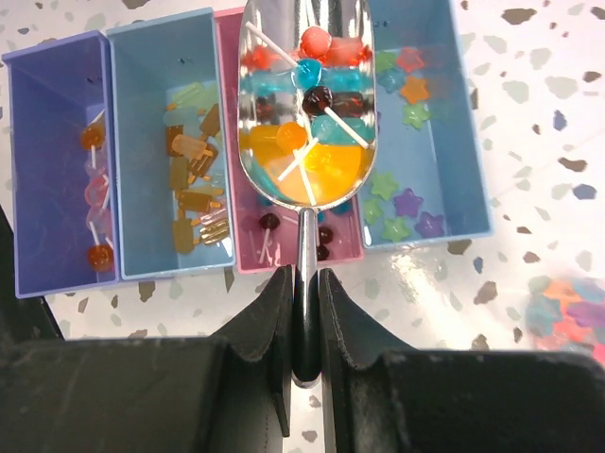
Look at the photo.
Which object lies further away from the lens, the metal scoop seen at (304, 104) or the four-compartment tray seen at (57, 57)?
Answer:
Comparing how far the metal scoop seen at (304, 104) and the four-compartment tray seen at (57, 57) are from the camera, the farther is the four-compartment tray.
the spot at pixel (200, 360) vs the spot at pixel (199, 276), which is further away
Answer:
When the spot at pixel (200, 360) and the spot at pixel (199, 276) are compared by camera distance, the farther is the spot at pixel (199, 276).
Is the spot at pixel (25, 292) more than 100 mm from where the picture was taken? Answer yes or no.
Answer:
Yes.
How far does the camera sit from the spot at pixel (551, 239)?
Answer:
The distance between the lens and the spot at pixel (551, 239) is 269 mm.
